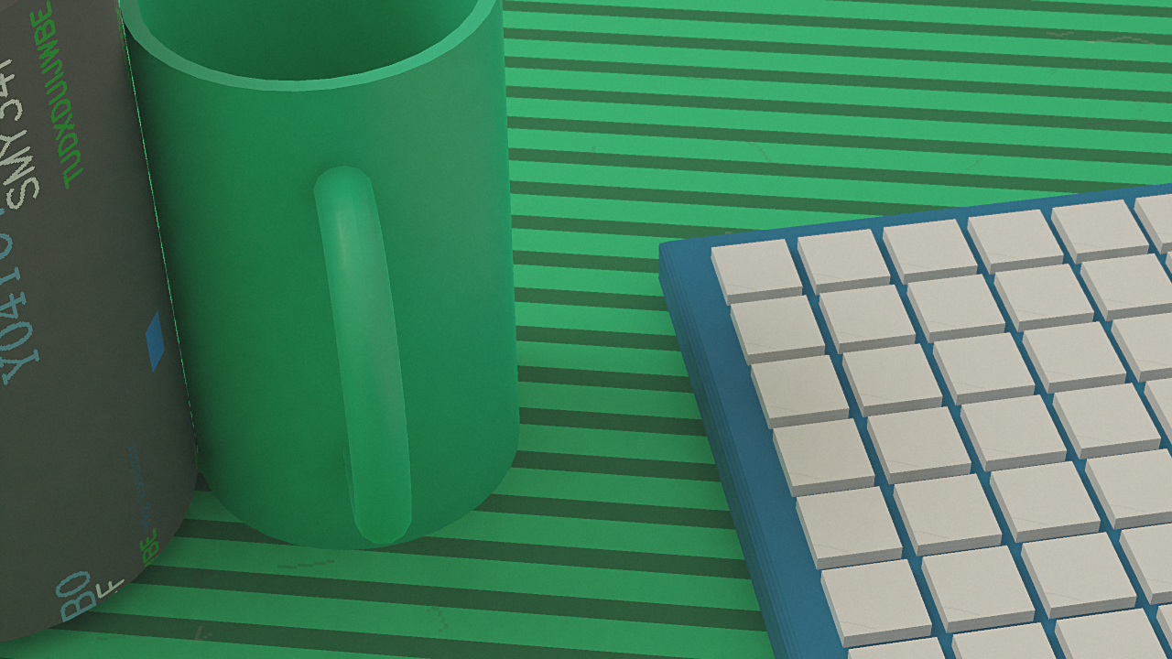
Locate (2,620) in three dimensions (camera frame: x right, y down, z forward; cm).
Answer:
(-10.6, 5.3, 40.1)

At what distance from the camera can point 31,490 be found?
0.39m

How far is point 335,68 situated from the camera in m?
0.43

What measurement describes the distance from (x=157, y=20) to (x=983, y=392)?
0.17 metres

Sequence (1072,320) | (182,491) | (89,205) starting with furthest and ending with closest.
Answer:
(1072,320), (182,491), (89,205)

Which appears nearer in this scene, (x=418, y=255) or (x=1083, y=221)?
(x=418, y=255)

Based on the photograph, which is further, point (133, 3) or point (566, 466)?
point (566, 466)

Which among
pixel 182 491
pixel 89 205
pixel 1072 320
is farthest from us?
pixel 1072 320

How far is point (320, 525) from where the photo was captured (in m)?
0.42

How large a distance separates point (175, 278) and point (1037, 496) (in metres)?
0.17

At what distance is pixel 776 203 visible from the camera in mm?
510

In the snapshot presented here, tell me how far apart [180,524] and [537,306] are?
0.10m

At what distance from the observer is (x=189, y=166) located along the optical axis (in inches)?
14.83

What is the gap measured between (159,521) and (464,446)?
59 millimetres

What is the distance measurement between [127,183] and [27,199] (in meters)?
0.03

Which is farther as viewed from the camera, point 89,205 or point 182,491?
point 182,491

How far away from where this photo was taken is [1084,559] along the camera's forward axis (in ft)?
1.32

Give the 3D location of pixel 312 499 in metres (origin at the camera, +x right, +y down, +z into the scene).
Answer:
(-0.052, 0.032, 0.420)

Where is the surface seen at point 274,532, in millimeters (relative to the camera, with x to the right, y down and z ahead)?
(-61, 40, 431)

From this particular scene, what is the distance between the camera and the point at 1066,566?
401 mm

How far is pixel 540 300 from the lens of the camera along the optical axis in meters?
0.48

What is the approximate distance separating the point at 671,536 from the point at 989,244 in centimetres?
9.9

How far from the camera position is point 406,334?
397mm
